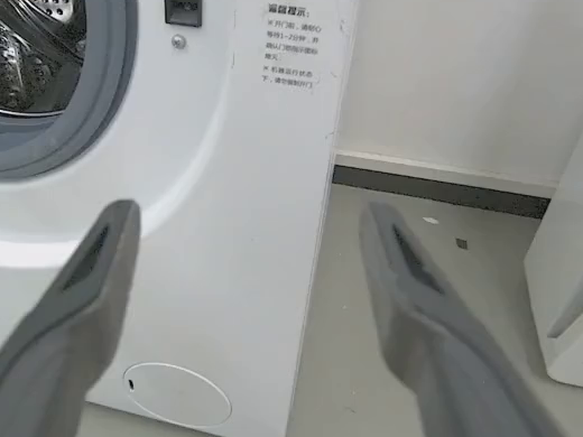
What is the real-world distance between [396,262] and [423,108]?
2.699ft

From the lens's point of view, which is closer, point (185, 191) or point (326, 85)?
point (326, 85)

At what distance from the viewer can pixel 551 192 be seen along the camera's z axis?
3.008 ft

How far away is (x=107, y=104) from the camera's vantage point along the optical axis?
363 mm

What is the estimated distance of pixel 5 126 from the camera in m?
0.478

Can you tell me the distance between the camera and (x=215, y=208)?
1.250 feet

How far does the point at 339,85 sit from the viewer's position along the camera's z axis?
1.017 feet

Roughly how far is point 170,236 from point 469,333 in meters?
0.342

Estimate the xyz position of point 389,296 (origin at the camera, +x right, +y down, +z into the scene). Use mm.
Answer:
(16, 13, 95)

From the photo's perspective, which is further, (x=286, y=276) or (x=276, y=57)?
(x=286, y=276)

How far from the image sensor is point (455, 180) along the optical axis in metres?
0.948

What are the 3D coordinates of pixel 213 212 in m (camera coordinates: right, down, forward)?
(-0.055, -0.005, 0.384)

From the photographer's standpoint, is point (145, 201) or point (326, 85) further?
point (145, 201)

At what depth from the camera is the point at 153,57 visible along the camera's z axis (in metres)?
0.337

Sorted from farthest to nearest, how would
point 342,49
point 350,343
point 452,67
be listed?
1. point 452,67
2. point 350,343
3. point 342,49

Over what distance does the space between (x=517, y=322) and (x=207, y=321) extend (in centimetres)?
50.0

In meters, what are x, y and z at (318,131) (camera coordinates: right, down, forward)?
(0.016, -0.052, 0.329)

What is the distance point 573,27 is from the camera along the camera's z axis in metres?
0.761

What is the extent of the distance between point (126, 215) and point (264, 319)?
36.1 centimetres

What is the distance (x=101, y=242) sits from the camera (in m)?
0.097

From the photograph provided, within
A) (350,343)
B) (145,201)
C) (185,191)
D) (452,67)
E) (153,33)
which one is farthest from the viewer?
(452,67)

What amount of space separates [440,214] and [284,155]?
0.665 metres

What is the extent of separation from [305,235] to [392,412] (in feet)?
1.218
